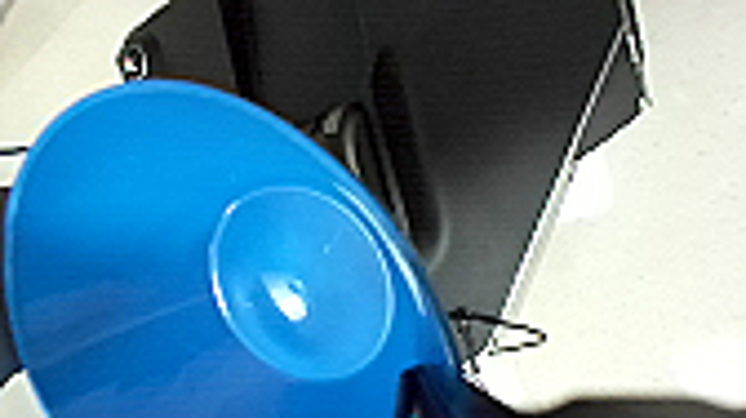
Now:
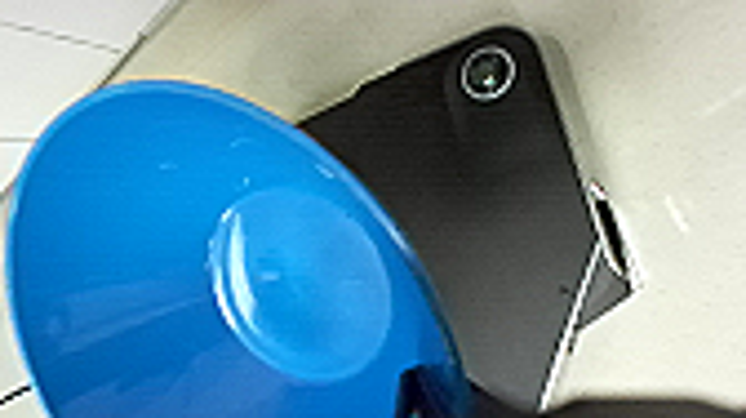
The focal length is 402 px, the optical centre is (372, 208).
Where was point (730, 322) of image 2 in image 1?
[721, 170]
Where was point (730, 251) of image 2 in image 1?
[732, 95]
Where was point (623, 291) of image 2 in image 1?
[631, 112]
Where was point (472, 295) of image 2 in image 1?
[475, 109]
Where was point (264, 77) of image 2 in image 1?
out of view
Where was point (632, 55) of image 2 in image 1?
out of view
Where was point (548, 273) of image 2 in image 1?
[561, 71]
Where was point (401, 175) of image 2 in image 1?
out of view
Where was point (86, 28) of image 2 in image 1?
out of view
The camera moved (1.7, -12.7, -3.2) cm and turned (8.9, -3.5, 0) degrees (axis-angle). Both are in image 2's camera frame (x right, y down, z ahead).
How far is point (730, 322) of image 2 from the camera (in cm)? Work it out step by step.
Match in image 1: (721, 170)
Lens distortion: small
With the camera's turn undone = (721, 170) rotated by (-8.9, 3.5, 0) degrees = (765, 232)
Disparity in y = 232 - 322 = -90 px
Pixels from centre = 232 - 208 = 24 px
Depth = (focal length × move down - pixels from centre × move ahead) / disparity = (402 × (-12.7) - 24 × (-3.2)) / (-90) = (-5105.4 - (-76.8)) / (-90) = -5028.6 / (-90) = 55.9 cm
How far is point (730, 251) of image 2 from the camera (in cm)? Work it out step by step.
Match in image 1: (732, 95)
Lens distortion: small
With the camera's turn undone = (732, 95) rotated by (-8.9, 3.5, 0) degrees = (766, 156)
Disparity in y = 156 - 251 = -95 px
Pixels from centre = 156 - 208 = -52 px
Depth = (focal length × move down - pixels from centre × move ahead) / disparity = (402 × (-12.7) - (-52) × (-3.2)) / (-95) = (-5105.4 - 166.4) / (-95) = -5271.8 / (-95) = 55.5 cm
